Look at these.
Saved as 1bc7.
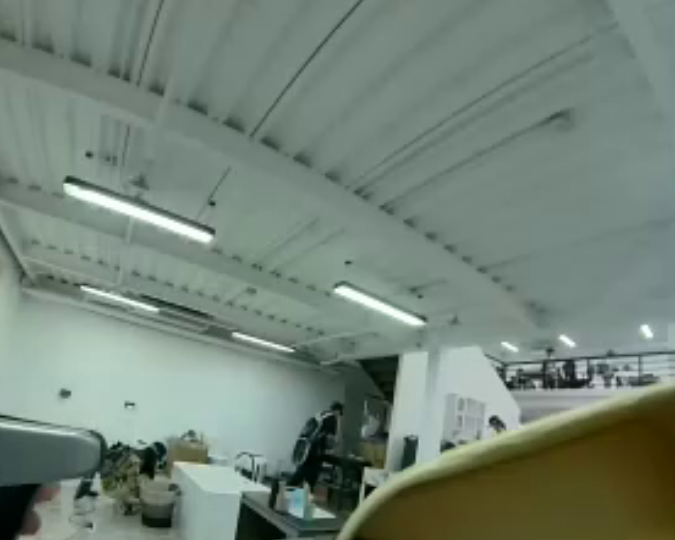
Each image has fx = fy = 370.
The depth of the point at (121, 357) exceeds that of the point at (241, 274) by 1.22 m.
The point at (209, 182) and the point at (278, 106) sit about 0.99 m from each other.
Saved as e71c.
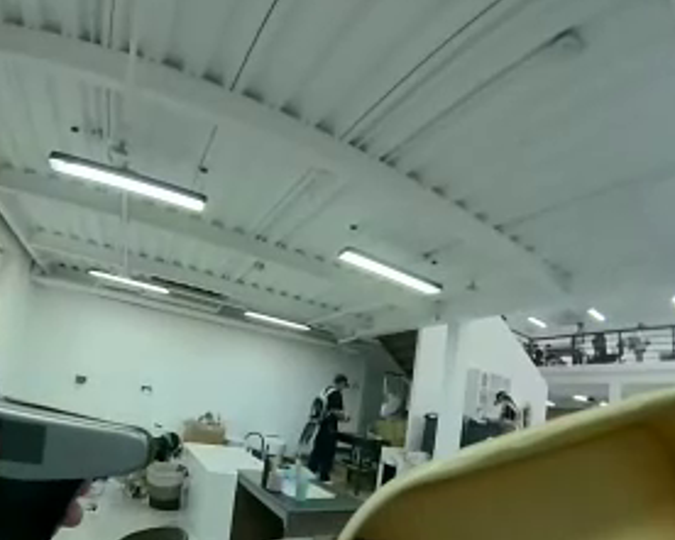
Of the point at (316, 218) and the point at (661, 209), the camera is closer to the point at (661, 209).
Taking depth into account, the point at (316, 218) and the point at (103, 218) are 2.50 m apart.
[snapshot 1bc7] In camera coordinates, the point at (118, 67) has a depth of 1.84 m.
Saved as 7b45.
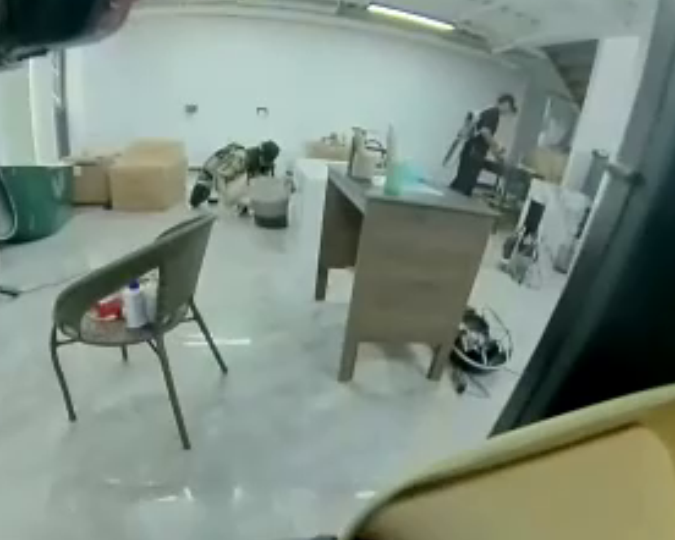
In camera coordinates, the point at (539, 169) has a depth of 4.23 m.
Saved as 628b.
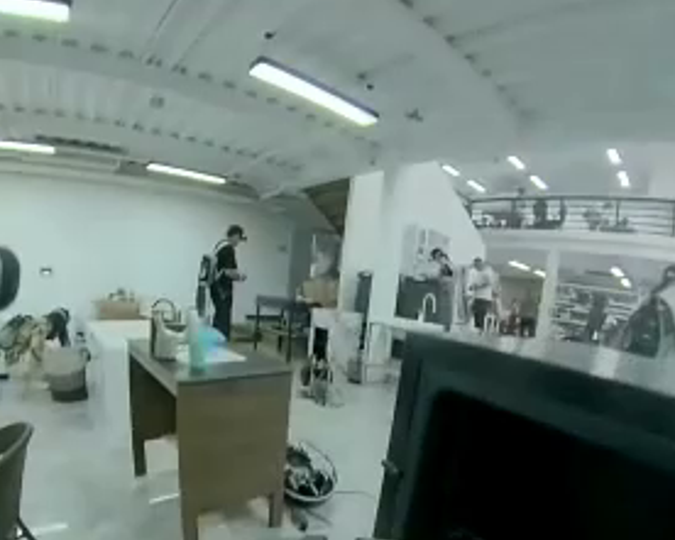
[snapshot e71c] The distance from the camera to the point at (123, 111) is 2.30 m.
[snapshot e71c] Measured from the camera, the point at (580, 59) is 1.51 m away.
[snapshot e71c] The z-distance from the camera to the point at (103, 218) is 3.91 m.
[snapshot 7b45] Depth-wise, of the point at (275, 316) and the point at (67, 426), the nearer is the point at (67, 426).
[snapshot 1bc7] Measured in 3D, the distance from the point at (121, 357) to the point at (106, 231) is 2.83 m.
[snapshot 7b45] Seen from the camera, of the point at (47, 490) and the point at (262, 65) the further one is the point at (262, 65).
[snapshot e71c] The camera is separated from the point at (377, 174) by 2.52 m.
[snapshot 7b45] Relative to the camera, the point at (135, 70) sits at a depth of 5.14 m.
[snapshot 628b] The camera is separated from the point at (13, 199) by 4.38 m.
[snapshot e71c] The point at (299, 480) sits 1.55 m from the camera.
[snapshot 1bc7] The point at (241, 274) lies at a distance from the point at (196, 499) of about 2.34 m.
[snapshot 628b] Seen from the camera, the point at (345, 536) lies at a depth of 1.40 m.
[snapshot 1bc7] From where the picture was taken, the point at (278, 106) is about 2.05 m away.
